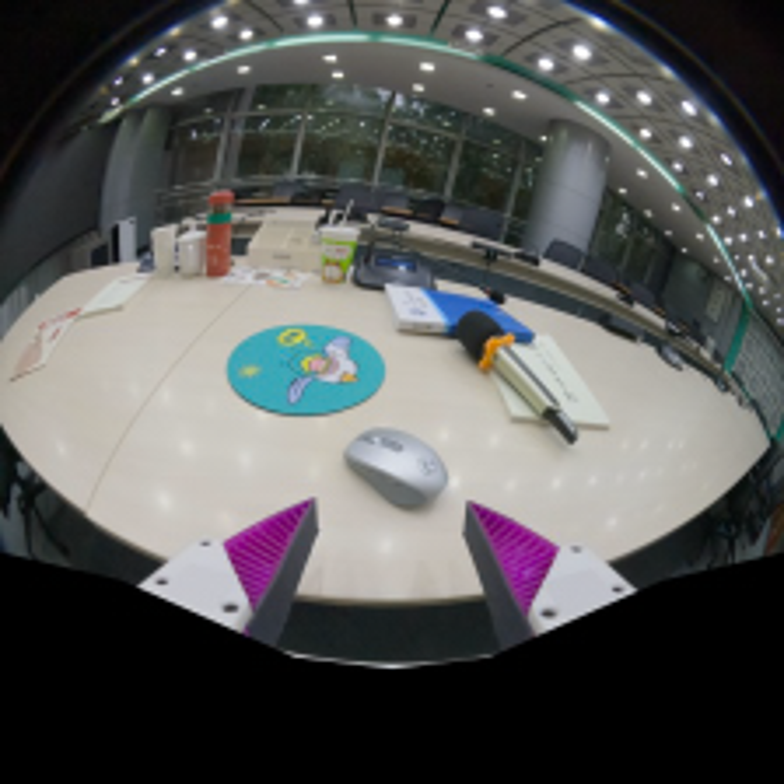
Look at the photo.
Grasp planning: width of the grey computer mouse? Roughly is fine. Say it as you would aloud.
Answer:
six centimetres
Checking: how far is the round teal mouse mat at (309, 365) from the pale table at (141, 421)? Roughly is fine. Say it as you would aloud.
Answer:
twenty-four centimetres
